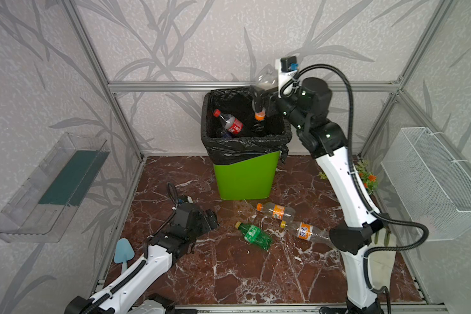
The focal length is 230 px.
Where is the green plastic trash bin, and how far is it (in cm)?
(252, 178), 95.7 cm
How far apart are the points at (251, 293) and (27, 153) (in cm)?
78.9
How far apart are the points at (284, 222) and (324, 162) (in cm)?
45.9
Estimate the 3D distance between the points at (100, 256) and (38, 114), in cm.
57.0
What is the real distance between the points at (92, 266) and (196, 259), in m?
0.400
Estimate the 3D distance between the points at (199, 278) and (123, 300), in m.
0.431
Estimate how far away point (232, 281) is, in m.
0.839
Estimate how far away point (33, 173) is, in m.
0.644
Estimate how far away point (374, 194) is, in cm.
112.5
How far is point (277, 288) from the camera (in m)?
0.822
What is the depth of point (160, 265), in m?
0.547
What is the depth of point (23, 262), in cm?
61.7
